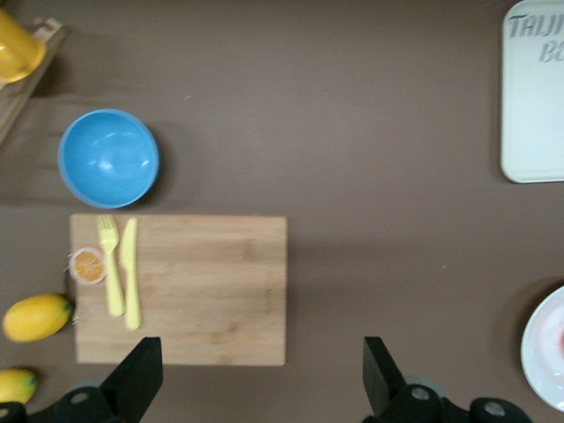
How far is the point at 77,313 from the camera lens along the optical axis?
1.739ft

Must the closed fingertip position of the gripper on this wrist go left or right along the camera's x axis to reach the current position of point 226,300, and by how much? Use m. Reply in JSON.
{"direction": "left", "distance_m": 0.079}

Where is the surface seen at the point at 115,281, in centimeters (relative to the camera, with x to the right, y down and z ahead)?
(-26.0, 10.1, 52.0)

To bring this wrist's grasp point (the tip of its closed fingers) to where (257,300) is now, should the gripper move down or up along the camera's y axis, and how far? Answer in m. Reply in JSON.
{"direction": "down", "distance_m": 0.069}

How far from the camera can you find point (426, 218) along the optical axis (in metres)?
0.532

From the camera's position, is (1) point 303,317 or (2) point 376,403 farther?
(1) point 303,317

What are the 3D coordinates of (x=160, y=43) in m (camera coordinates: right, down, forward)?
(-0.186, -0.257, 0.508)

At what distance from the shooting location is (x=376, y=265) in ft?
1.765

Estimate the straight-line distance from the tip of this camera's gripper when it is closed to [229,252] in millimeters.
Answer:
364

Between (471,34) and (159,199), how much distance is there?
21.04 inches

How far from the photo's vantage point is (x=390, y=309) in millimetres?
544

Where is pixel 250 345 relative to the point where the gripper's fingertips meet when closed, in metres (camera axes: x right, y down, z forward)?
(-0.043, 0.143, 0.371)

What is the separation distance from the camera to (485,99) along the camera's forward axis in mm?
517

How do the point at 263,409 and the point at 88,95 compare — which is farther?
the point at 263,409

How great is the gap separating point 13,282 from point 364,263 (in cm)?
55.6

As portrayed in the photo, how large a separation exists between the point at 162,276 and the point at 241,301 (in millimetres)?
128

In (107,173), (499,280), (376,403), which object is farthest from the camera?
(499,280)

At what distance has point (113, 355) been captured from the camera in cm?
53.7

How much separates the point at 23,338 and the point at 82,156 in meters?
0.281

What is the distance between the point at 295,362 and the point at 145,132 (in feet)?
1.367

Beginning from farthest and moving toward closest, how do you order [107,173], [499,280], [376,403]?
1. [499,280]
2. [107,173]
3. [376,403]

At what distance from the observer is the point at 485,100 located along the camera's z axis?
51.7cm

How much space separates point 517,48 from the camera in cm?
50.9

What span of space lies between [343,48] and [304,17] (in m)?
0.074

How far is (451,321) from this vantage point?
0.547 metres

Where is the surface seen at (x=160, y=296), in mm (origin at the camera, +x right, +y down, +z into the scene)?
(-192, 126, 528)
